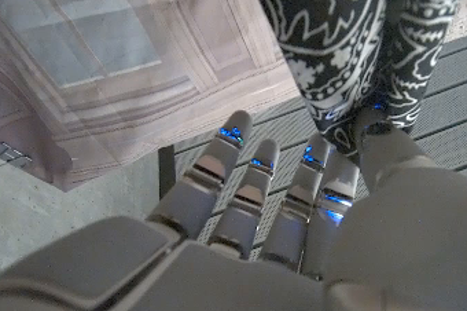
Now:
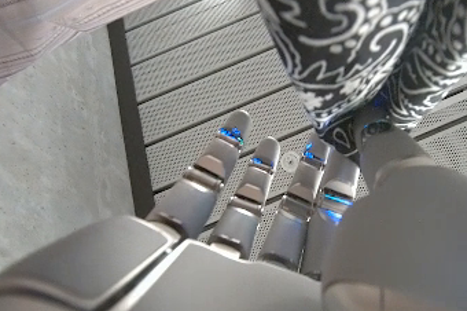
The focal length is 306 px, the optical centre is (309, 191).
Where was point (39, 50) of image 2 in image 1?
[126, 160]
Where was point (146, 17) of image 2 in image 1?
hidden
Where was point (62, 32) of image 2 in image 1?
[148, 148]
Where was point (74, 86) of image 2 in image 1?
[127, 173]
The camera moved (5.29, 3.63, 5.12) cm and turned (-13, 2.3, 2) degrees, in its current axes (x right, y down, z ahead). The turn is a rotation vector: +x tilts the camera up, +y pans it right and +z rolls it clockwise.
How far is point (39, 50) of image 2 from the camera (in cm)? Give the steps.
In image 1: (126, 160)
Lens distortion: small, but non-square pixels can throw off triangulation
Depth ≈ 46.0 cm
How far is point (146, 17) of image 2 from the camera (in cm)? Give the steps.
In image 1: hidden, so can't triangulate
Depth ≈ 144.3 cm
